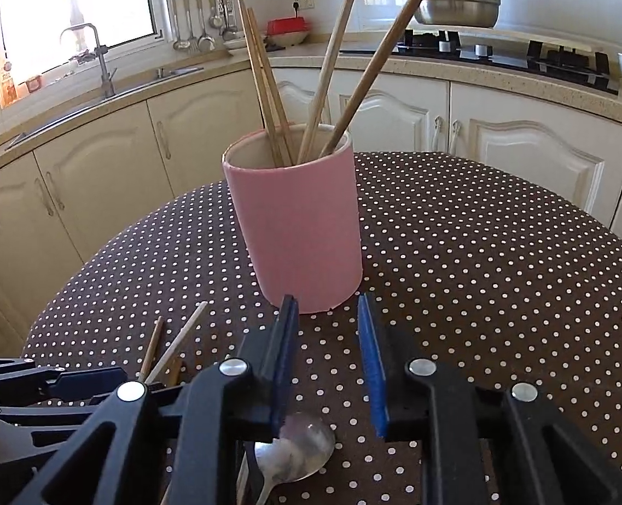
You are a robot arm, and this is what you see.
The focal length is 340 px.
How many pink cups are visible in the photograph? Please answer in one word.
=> One
Guess how far the black hob at column 506, row 54 is from the lens.
=> ~27.0 inches
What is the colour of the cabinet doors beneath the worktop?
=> The cabinet doors are cream.
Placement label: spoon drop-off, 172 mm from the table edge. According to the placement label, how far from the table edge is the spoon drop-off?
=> 172 mm
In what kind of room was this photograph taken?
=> The photograph was taken in a kitchen.
